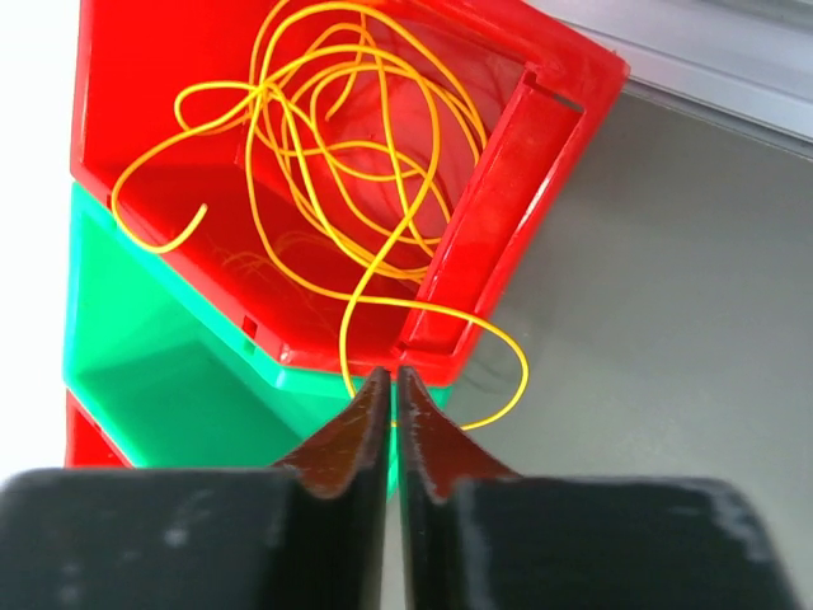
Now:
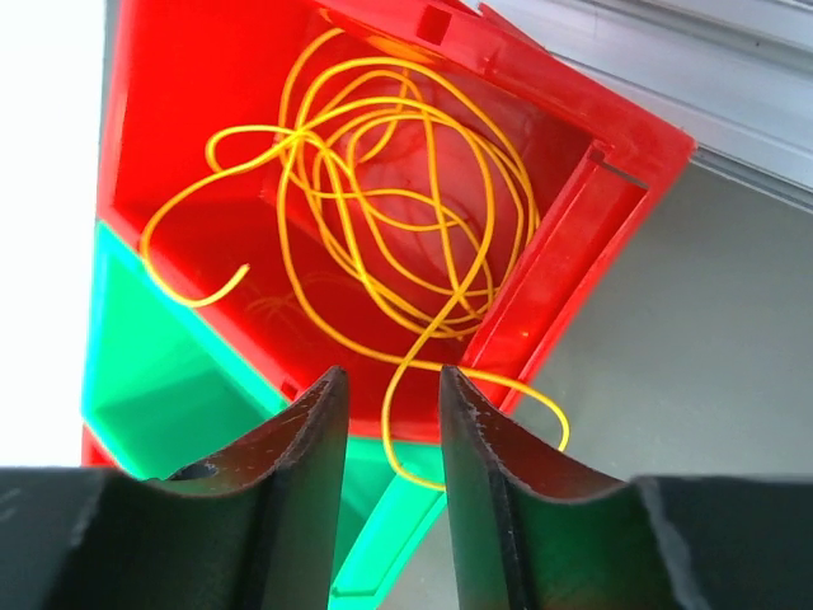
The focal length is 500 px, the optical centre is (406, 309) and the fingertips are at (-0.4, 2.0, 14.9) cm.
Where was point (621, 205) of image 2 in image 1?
[559, 130]
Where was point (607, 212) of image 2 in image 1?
[546, 138]
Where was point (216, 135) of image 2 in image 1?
[183, 91]
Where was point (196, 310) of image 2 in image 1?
[164, 258]
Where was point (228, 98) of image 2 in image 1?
[194, 55]
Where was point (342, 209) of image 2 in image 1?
[301, 159]
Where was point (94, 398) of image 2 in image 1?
[76, 362]
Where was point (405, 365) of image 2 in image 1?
[362, 302]
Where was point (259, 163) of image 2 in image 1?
[227, 121]
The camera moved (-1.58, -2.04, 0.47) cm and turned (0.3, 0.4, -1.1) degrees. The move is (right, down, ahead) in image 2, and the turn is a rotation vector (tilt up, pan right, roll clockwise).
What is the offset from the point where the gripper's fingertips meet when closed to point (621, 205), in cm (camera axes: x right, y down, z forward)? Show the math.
Same point in image 1: (559, 130)
Lens distortion: small
With the camera's turn undone = (559, 130) rotated by (-0.3, -0.4, 1.1) degrees = (558, 136)
Parallax in y = 136 - 205 = -69 px
Pixels from centre = 136 - 309 = -173 px
Depth = (focal length * move down - pixels from centre * move ahead) / parallax = (500 * (-2.04) - (-173) * 0.47) / (-69) = (-1020 - (-81.31)) / (-69) = -938.69 / (-69) = 13.6 cm
Right of the camera = (x - centre x) * depth / focal length = (621 - 406) * 13.6 / 500 = 5.8 cm
Down from the camera = (y - centre y) * depth / focal length = (205 - 309) * 13.6 / 500 = -2.8 cm
Offset = (right, down, depth) - fingertips = (5.8, -2.8, 13.6) - (-0.4, 2.0, 14.9) = (6.2, -4.8, -1.3) cm
Would the fingertips close on that exact spot? no
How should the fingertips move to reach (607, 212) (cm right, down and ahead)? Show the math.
Same point in image 1: (546, 138)
Lens distortion: small
With the camera's turn undone = (546, 138) rotated by (-0.3, -0.4, 1.1) degrees = (545, 144)
Parallax in y = 144 - 212 = -68 px
Pixels from centre = 144 - 309 = -165 px
Depth = (focal length * move down - pixels from centre * move ahead) / parallax = (500 * (-2.04) - (-165) * 0.47) / (-68) = (-1020 - (-77.55)) / (-68) = -942.45 / (-68) = 13.9 cm
Right of the camera = (x - centre x) * depth / focal length = (607 - 406) * 13.9 / 500 = 5.6 cm
Down from the camera = (y - centre y) * depth / focal length = (212 - 309) * 13.9 / 500 = -2.7 cm
Offset = (right, down, depth) - fingertips = (5.6, -2.7, 13.9) - (-0.4, 2.0, 14.9) = (6.0, -4.7, -1.0) cm
Would the fingertips close on that exact spot? no
